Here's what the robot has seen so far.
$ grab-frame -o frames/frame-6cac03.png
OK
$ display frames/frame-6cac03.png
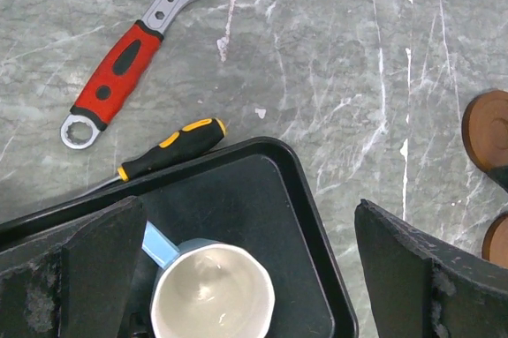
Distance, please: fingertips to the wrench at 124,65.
Roughly 25.8 cm
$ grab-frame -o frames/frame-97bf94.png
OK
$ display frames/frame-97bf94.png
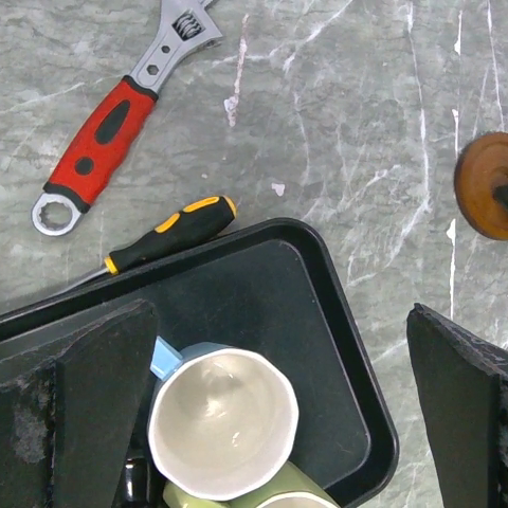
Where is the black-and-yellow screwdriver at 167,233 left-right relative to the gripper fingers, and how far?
Left: 9.2 cm
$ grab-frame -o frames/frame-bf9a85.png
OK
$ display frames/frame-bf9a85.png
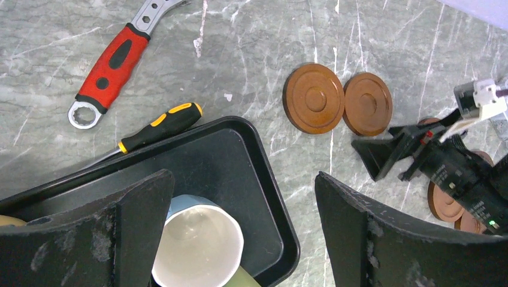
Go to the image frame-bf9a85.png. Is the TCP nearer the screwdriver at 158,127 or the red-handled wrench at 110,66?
The screwdriver
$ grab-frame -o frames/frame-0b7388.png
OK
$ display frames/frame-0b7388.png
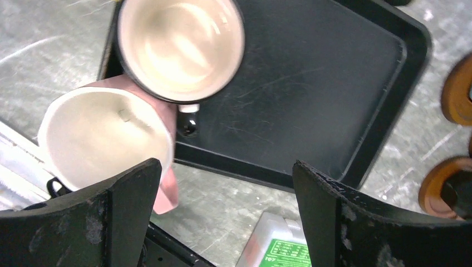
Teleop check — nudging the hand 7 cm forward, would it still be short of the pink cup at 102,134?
No
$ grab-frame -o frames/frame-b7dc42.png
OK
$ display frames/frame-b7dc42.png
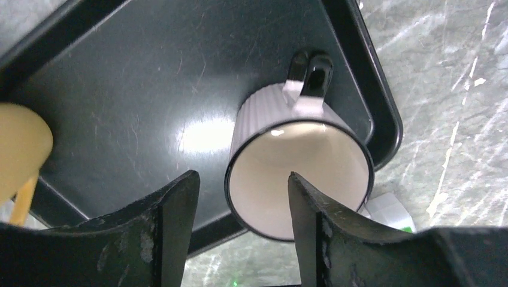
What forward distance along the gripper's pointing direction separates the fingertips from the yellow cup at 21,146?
Roughly 4.2 cm
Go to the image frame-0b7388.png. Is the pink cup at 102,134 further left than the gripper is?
Yes
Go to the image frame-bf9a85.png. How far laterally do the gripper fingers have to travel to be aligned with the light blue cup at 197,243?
Left: 5.9 cm
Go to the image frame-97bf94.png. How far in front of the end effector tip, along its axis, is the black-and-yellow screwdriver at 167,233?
Roughly 14.5 cm
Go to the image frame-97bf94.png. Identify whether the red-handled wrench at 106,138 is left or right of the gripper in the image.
Left
